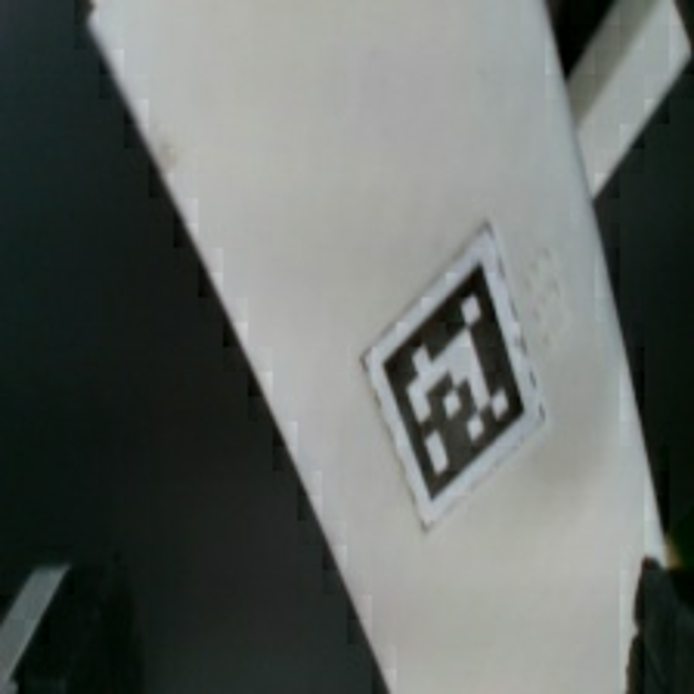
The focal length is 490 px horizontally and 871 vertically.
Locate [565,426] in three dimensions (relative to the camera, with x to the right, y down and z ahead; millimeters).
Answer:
(39, 9, 91)

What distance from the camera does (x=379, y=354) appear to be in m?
0.084

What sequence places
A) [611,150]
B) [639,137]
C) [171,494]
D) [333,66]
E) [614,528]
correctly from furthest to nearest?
1. [171,494]
2. [639,137]
3. [611,150]
4. [614,528]
5. [333,66]

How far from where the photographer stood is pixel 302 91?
0.073 meters

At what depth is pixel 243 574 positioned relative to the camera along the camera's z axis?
1.006ft

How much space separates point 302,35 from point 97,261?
0.717ft

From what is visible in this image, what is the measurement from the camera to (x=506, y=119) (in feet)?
0.252

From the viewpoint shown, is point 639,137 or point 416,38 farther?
point 639,137

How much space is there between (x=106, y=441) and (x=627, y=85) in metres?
0.284

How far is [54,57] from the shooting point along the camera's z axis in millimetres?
225

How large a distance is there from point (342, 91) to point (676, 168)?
0.250 metres

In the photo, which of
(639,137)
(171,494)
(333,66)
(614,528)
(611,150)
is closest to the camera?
(333,66)

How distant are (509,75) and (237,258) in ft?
0.149

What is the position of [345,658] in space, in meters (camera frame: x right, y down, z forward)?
(-0.004, 0.119, 0.327)

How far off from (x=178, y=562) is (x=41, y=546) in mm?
80

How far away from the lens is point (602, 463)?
0.093 metres

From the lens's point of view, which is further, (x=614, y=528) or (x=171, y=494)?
(x=171, y=494)

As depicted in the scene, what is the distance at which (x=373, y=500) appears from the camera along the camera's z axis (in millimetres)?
91

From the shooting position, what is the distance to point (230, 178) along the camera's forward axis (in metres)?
0.075

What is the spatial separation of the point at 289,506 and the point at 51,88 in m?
0.173

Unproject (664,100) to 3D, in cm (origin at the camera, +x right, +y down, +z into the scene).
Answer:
(15.7, -6.8, 24.6)

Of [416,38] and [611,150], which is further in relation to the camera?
[611,150]

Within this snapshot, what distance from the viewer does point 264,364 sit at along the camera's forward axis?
8.3cm
